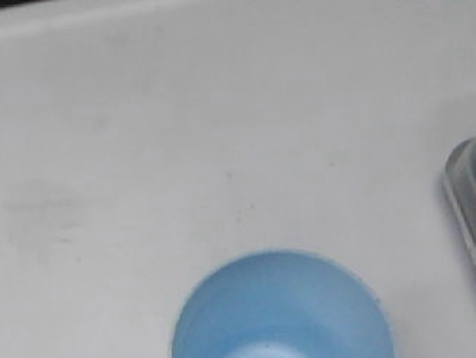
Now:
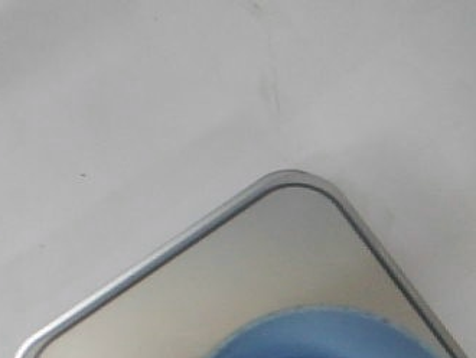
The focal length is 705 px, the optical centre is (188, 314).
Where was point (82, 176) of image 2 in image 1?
out of view
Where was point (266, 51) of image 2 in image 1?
out of view
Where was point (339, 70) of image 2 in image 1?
out of view
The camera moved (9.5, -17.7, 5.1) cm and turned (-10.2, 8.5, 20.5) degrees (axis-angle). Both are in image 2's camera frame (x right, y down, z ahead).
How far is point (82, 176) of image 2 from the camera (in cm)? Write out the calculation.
Match in image 1: out of view, so can't triangulate
Estimated depth ~ 29.4 cm
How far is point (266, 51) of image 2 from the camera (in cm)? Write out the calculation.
Match in image 1: out of view, so can't triangulate
Estimated depth ~ 30.5 cm
